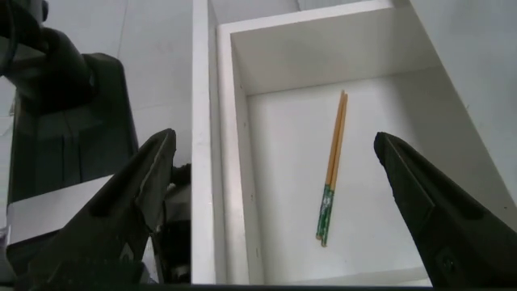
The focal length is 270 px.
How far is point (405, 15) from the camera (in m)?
0.32
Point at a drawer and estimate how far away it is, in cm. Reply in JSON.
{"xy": [230, 162], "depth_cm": 25.8}
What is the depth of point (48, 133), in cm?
37.5
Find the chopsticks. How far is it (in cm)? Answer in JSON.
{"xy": [333, 169], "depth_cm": 37.1}
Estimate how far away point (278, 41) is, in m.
0.35
